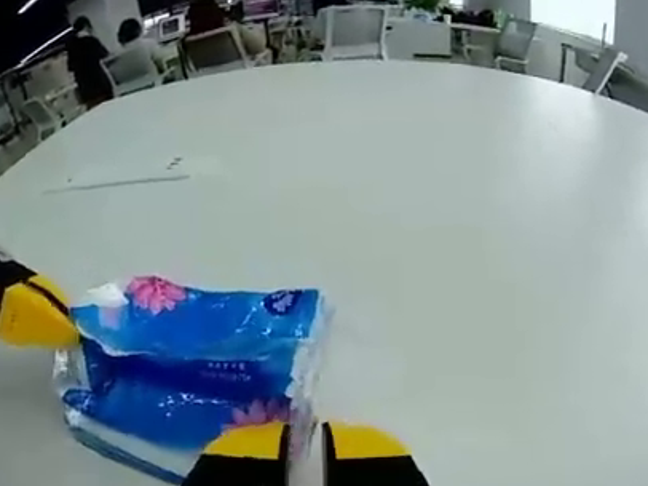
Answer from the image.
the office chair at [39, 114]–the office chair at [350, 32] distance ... 284.6 cm.
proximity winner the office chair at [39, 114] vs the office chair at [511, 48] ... The office chair at [511, 48].
